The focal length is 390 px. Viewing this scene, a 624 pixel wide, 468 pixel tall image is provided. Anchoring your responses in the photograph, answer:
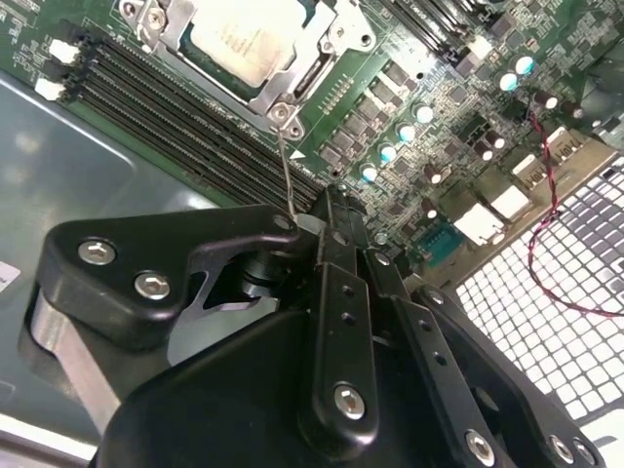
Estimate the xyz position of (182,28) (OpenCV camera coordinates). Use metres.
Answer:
(-0.057, -0.092, 0.173)

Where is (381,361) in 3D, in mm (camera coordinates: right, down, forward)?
(16, 28, 85)

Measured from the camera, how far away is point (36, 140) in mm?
199

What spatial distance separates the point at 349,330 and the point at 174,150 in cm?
16.5

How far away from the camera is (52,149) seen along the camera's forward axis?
202 mm

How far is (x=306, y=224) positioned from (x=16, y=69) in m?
0.175

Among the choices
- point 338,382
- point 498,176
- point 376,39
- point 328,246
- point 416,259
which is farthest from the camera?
point 416,259

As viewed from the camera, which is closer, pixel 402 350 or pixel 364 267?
pixel 402 350

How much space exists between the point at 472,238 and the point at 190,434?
184mm

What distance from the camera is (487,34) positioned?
166 millimetres

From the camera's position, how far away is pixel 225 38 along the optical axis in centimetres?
17.3

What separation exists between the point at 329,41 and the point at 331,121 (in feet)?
0.126

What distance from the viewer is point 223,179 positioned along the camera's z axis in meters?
0.218

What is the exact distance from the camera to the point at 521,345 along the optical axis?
16.3 centimetres

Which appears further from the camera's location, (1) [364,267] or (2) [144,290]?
(1) [364,267]

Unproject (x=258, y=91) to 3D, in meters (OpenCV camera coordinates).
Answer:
(-0.025, -0.069, 0.188)

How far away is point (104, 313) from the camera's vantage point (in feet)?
0.212

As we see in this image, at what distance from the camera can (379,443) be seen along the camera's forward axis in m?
0.065

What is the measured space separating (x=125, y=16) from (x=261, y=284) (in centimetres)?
14.9

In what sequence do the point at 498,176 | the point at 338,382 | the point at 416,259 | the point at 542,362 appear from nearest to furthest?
the point at 338,382 → the point at 542,362 → the point at 498,176 → the point at 416,259

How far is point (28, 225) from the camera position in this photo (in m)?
0.235

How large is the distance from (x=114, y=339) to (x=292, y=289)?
5.4 centimetres

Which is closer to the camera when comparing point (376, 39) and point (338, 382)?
point (338, 382)
